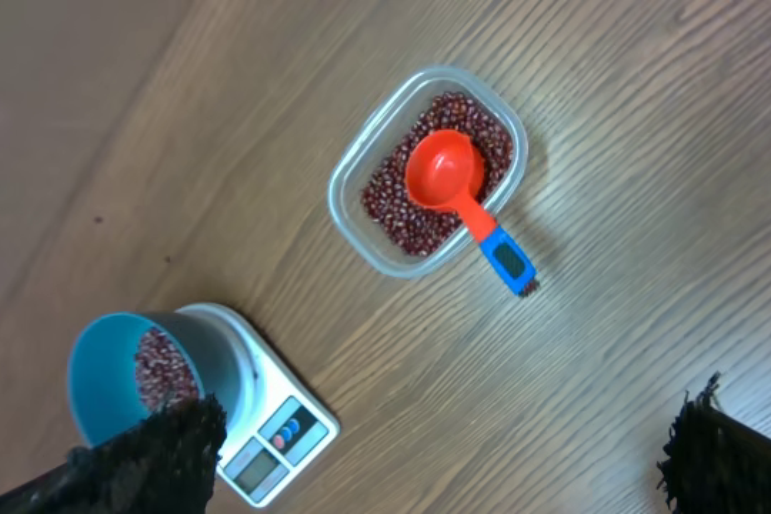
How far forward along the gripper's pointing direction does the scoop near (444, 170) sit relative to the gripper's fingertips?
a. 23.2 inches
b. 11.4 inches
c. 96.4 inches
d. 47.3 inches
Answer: b
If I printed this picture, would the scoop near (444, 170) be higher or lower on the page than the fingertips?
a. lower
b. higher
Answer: b
